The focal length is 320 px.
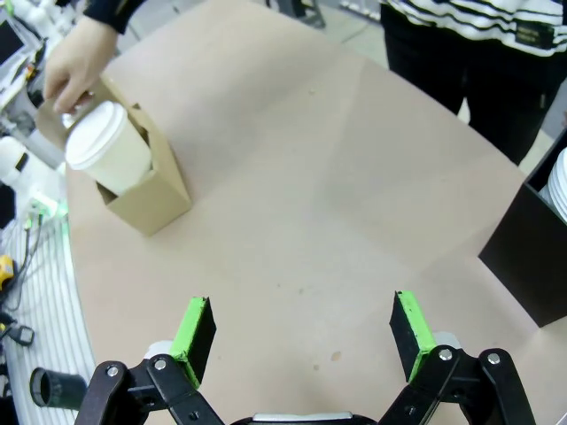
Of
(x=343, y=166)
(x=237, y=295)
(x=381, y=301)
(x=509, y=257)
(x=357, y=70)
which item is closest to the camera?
(x=509, y=257)

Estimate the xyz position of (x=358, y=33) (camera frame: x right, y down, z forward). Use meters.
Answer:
(0.519, -1.285, 1.936)

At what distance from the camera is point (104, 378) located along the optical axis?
0.266 ft

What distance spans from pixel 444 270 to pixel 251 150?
0.995 ft

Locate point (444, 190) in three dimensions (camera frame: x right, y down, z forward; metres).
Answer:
(0.189, -0.033, 0.347)

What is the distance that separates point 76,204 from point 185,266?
12.33 inches

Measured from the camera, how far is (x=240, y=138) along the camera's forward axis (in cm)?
47.4

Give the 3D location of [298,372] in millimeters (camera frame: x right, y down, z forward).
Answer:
(15, 154, 301)

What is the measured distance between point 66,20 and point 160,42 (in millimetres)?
2496

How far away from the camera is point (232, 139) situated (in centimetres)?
47.8

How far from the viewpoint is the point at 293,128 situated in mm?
454

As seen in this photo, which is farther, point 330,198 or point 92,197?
point 92,197

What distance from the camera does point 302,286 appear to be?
13.52 inches

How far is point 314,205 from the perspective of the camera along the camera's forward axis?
0.39 m

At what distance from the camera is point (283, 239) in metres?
0.38

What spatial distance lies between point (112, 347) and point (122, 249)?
14.7 cm

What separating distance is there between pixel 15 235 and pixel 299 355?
1019 mm

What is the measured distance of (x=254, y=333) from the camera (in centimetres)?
33.3

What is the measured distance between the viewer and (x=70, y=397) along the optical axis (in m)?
0.45

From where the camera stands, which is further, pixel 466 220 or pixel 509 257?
pixel 466 220

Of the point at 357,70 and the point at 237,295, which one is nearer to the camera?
the point at 237,295

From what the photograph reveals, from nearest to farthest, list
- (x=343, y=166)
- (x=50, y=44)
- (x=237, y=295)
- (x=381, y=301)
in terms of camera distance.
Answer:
1. (x=381, y=301)
2. (x=237, y=295)
3. (x=343, y=166)
4. (x=50, y=44)

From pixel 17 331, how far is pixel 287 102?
0.82m
